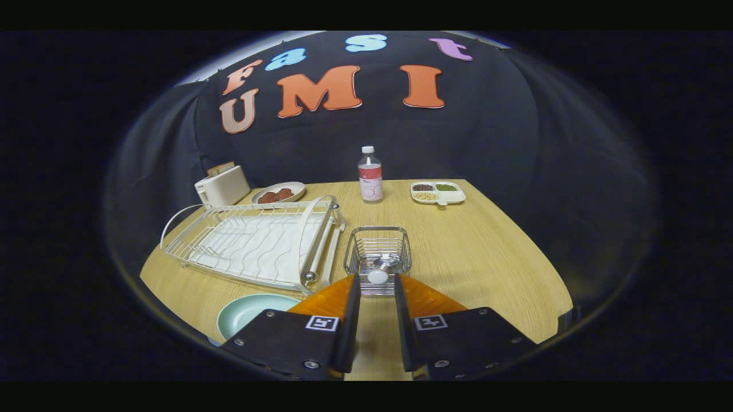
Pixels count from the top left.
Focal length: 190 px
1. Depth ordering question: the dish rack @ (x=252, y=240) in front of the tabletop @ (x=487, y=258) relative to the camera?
no
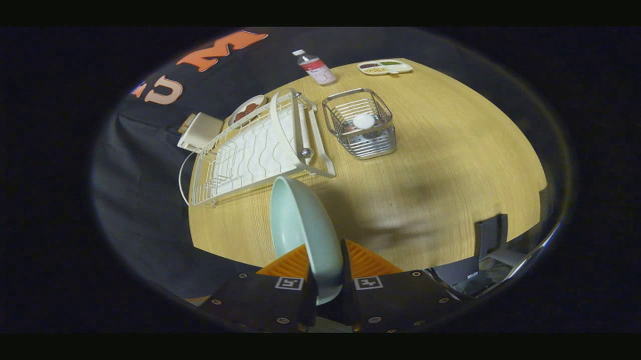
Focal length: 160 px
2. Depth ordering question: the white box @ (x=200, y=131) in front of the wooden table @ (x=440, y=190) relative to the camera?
no
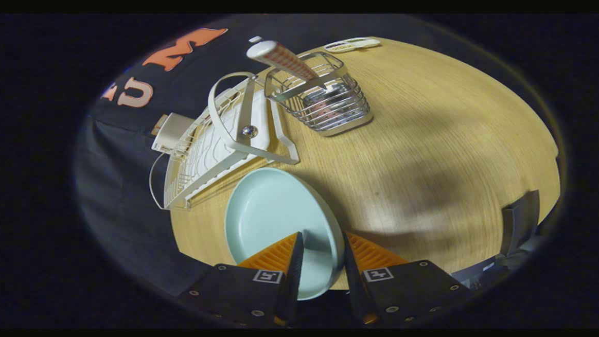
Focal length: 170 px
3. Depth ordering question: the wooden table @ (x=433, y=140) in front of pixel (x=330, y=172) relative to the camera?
yes
